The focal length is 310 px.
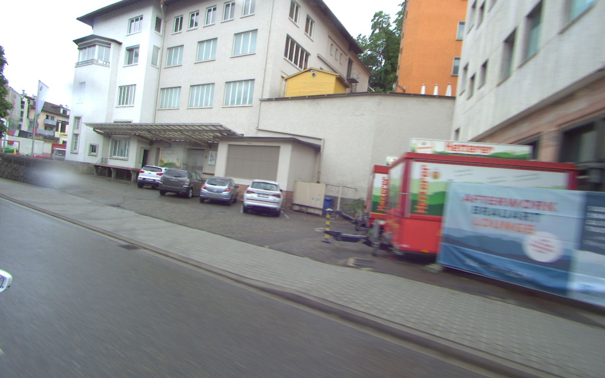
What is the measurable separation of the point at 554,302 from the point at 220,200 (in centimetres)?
1438

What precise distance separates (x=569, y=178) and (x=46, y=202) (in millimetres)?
16428

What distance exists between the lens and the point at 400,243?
23.5 ft

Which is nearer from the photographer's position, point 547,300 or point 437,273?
point 547,300

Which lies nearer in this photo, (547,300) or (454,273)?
(547,300)

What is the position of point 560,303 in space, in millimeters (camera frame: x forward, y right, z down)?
(5597, 4621, 1830)

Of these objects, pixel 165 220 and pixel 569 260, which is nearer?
pixel 569 260

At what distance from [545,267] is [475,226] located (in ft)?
4.42

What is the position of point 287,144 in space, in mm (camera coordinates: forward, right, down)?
(19299, -1030, -3187)

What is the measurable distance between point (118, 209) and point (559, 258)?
44.3ft

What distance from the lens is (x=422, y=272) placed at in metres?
6.91

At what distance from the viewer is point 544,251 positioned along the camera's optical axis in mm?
5662

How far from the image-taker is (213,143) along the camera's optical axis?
27.3 metres

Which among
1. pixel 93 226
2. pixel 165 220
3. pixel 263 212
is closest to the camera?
pixel 93 226

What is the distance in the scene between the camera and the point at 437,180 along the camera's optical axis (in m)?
7.05

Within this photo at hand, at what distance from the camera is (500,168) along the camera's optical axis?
687cm

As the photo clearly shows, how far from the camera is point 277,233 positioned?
10397 mm

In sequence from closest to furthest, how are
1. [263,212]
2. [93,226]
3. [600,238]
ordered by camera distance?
[600,238] → [93,226] → [263,212]

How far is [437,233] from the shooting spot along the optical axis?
7049 millimetres

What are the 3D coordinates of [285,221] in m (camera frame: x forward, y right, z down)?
(14.12, -0.84, 1.07)

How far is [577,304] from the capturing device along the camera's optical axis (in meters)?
5.64

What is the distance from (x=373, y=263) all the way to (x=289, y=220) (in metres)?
8.16

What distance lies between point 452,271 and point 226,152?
59.4ft
